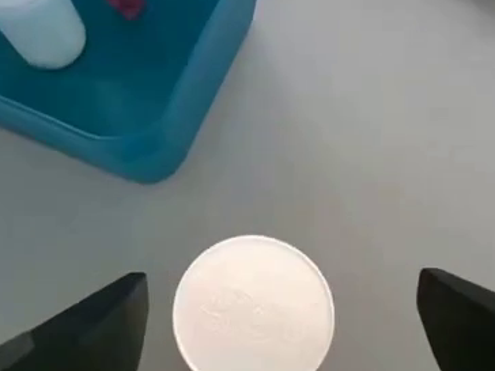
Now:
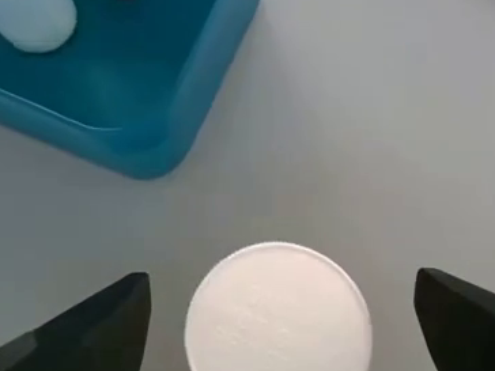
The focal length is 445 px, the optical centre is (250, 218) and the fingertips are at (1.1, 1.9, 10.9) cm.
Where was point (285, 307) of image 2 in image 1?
[259, 291]
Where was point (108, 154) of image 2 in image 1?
[111, 160]
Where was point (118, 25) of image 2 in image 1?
[123, 44]
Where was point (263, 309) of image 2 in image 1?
[240, 292]
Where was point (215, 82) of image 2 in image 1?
[210, 95]
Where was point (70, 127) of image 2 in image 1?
[76, 136]
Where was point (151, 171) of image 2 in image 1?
[152, 176]
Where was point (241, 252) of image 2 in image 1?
[222, 244]
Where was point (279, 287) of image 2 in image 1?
[255, 274]
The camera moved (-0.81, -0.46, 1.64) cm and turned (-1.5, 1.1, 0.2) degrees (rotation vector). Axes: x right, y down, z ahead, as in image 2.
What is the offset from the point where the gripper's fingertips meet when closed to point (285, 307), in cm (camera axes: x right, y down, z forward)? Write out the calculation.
In image 1: (259, 291)
Lens distortion: small
Without the rotation = (259, 291) rotated by (1.5, -1.1, -0.2) degrees = (251, 279)
Parallax in x = 251 - 285 = -34 px
Pixels from centre = 251 - 250 = 1 px
Depth = (focal length * move right - pixels from centre * move ahead) / parallax = (445 * (-0.81) - 1 * 1.64) / (-34) = (-360.45 - 1.64) / (-34) = -362.09 / (-34) = 10.6 cm
Right of the camera = (x - centre x) * depth / focal length = (285 - 250) * 10.6 / 445 = 0.8 cm
Down from the camera = (y - centre y) * depth / focal length = (307 - 218) * 10.6 / 445 = 2.1 cm
Offset = (right, down, depth) - fingertips = (0.8, 2.1, 10.6) - (1.1, 1.9, 10.9) = (-0.3, 0.2, -0.3) cm
Between the fingers? yes
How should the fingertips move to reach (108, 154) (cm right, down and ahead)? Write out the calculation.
In image 1: (111, 160)
Lens distortion: small
Without the rotation = (111, 160) rotated by (1.5, -1.1, -0.2) degrees = (101, 148)
Parallax in x = 101 - 108 = -7 px, too small to triangulate
Depth by eye ~ 14.6 cm
Right of the camera = (x - centre x) * depth / focal length = (108 - 250) * 14.6 / 445 = -4.7 cm
Down from the camera = (y - centre y) * depth / focal length = (154 - 218) * 14.6 / 445 = -2.1 cm
Offset = (right, down, depth) - fingertips = (-4.7, -2.1, 14.6) - (1.1, 1.9, 10.9) = (-5.8, -4.0, 3.7) cm
Between the fingers? no
